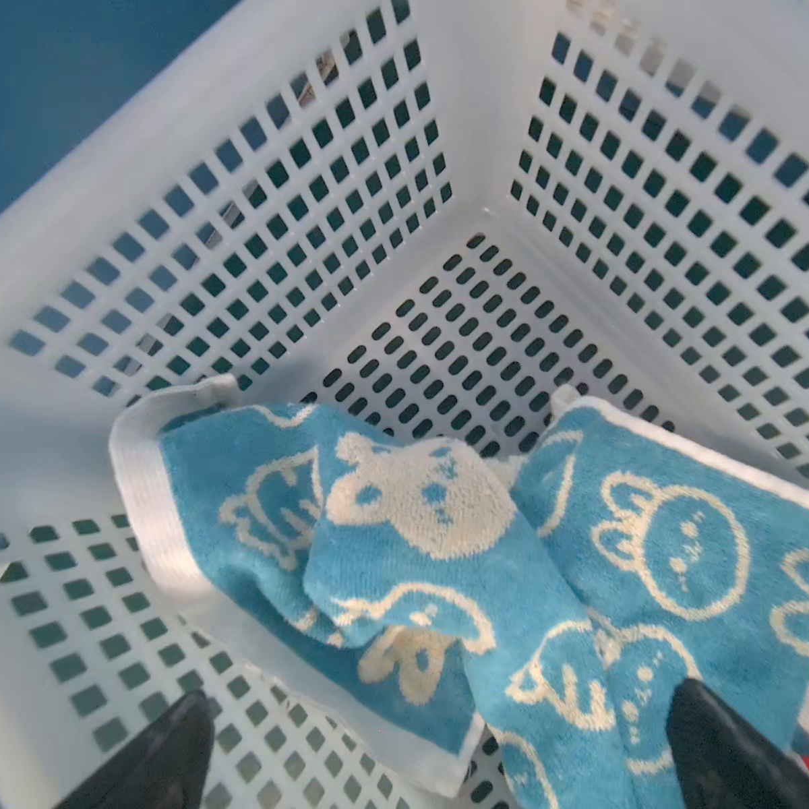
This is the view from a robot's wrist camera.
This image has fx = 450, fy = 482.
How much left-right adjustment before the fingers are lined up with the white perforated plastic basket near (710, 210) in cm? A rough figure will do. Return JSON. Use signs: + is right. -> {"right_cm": 10}
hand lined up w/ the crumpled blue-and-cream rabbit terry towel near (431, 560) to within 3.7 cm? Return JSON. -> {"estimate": true}
